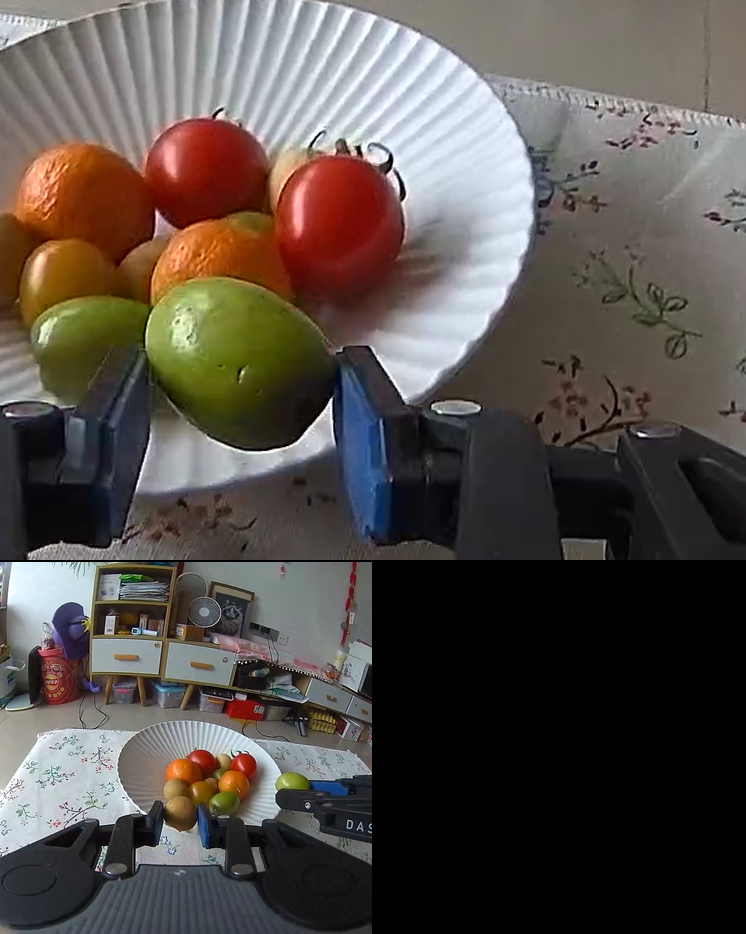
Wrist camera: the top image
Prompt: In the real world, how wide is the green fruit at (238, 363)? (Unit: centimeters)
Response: roughly 3.0 cm

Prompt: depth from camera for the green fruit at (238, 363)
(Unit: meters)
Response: Somewhere near 0.130 m.

